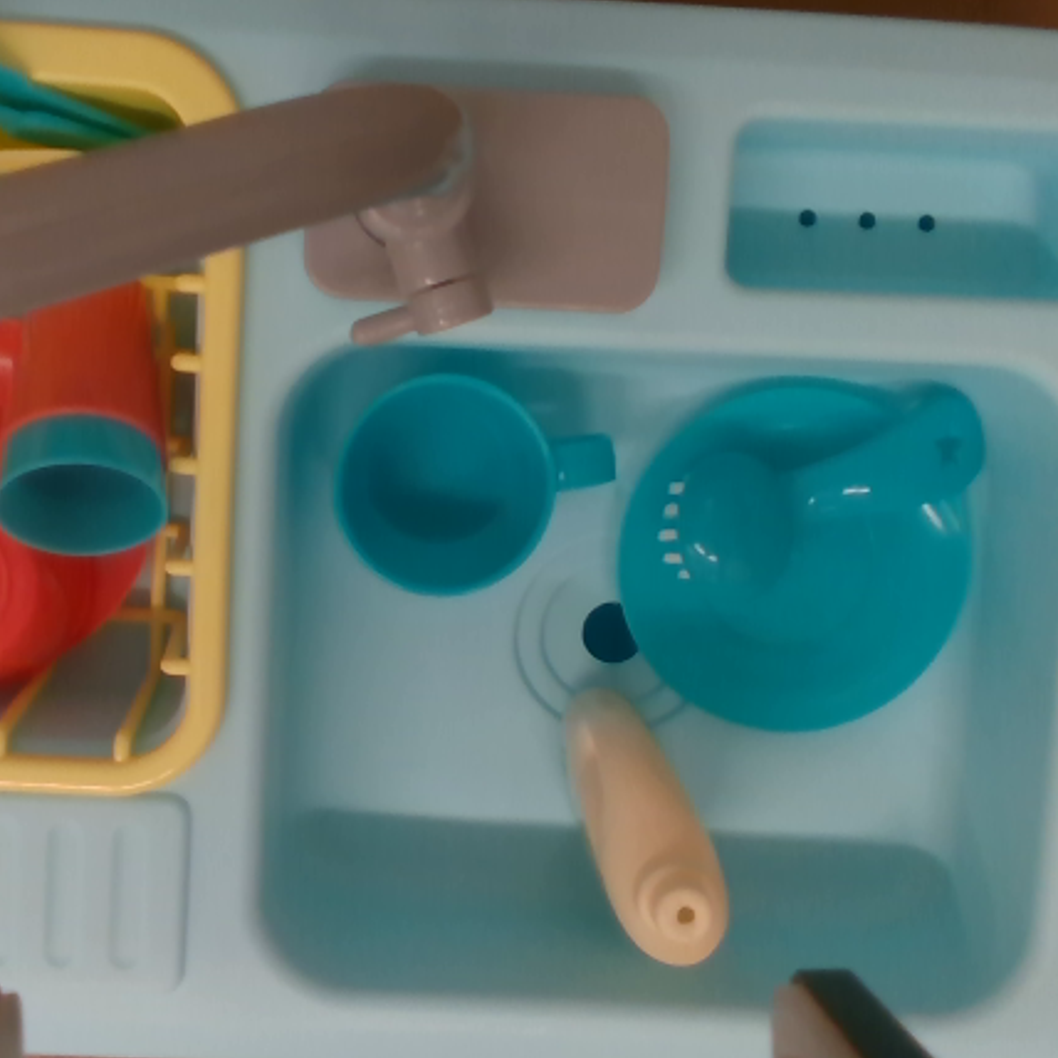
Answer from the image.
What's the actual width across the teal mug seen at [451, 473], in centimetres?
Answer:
About 5.9 centimeters
